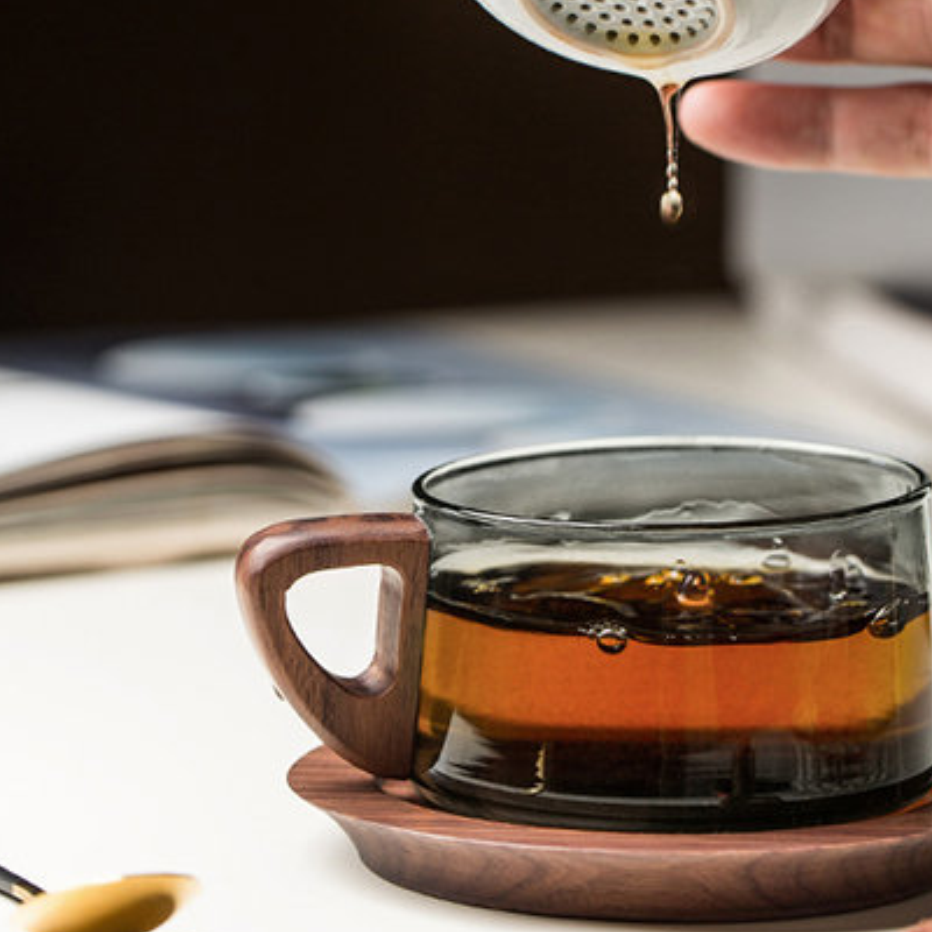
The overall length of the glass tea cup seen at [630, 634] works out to 113 mm.
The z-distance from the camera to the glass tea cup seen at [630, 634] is 501 mm.
